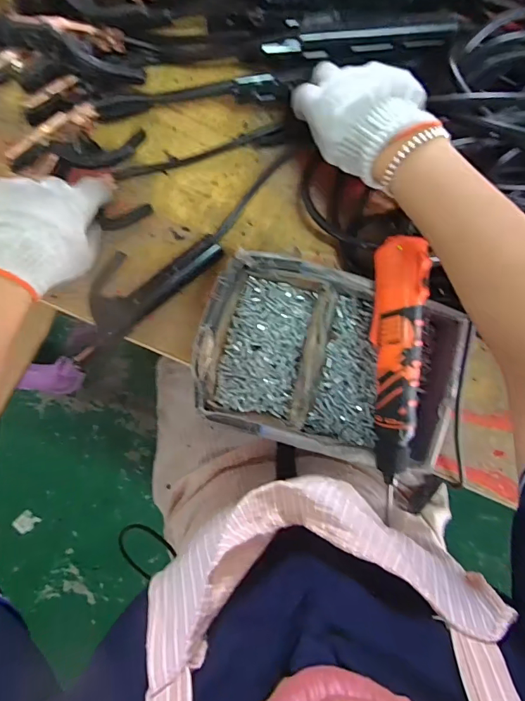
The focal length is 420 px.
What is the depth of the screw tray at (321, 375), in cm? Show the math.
Opposite edges: (197, 329), (458, 405)
Actual span parallel to the image plane ≈ 28.2 cm
Apparent span = √((458 - 197)² + (405 - 329)²) = 272 px
Distance from the camera = focal length × actual span / apparent span = 420 × 28.2 / 272 = 43.5 cm
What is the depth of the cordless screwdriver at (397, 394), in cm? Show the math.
Opposite edges: (403, 235), (388, 519)
Actual span parallel to the image plane ≈ 27.1 cm
Apparent span = √((403 - 388)² + (519 - 235)²) = 284 px
Distance from the camera = focal length × actual span / apparent span = 420 × 27.1 / 284 = 40.1 cm
